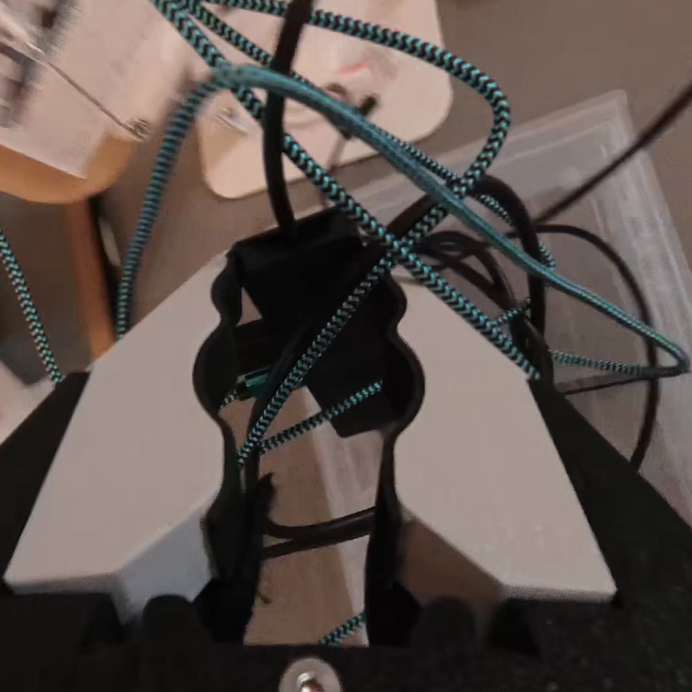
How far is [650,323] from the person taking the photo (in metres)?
0.36

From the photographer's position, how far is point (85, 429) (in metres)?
0.08

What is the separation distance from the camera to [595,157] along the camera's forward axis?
1.104ft

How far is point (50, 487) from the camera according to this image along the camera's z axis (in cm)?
7.2

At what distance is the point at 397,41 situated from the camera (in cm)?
11.4

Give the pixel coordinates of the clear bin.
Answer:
(663, 301)

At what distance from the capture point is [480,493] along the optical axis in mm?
76

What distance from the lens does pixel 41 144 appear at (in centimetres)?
29.5

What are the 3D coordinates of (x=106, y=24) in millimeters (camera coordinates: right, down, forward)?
(-133, -178, 277)

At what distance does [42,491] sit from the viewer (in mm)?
71

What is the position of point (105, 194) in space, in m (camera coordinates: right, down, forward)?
(-0.255, -0.161, 0.537)
